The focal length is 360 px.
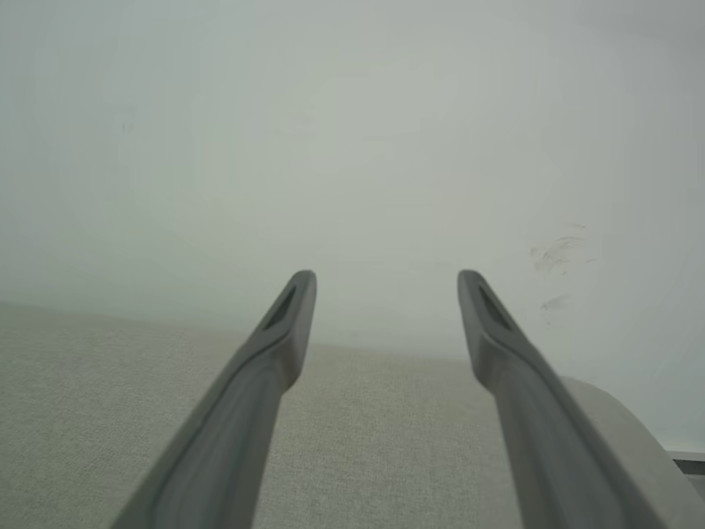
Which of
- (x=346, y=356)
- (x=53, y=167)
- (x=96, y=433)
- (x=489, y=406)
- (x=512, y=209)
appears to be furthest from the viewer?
(x=53, y=167)

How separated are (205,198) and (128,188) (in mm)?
138

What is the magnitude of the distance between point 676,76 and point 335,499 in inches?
26.99

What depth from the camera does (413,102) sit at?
1.749 ft

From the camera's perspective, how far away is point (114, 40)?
570 millimetres

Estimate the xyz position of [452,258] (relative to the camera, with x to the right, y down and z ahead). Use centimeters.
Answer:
(17.2, -1.0, 60.6)

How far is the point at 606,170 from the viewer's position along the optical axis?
1.705 ft

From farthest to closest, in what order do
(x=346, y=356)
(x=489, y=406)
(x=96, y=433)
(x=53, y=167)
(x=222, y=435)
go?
(x=53, y=167) → (x=346, y=356) → (x=489, y=406) → (x=96, y=433) → (x=222, y=435)

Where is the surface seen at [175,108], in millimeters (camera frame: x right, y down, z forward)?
(-280, -249, 590)

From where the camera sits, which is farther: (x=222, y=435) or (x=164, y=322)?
(x=164, y=322)

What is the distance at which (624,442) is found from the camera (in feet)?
1.19

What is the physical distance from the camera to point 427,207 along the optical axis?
0.58 metres

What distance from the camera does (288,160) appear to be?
0.59 m

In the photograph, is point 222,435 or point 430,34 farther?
point 430,34

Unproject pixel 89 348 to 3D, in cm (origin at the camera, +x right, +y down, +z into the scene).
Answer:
(-31.8, 10.2, 45.6)

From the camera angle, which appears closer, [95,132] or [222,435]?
[222,435]

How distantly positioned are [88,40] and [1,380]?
0.51 m

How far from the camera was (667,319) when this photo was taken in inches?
22.88

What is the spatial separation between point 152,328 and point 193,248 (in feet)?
0.62

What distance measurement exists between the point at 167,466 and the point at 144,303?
0.77 m

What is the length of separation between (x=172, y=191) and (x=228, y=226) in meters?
0.11

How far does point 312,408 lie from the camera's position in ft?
1.23

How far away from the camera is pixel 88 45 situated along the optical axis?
57.8 cm
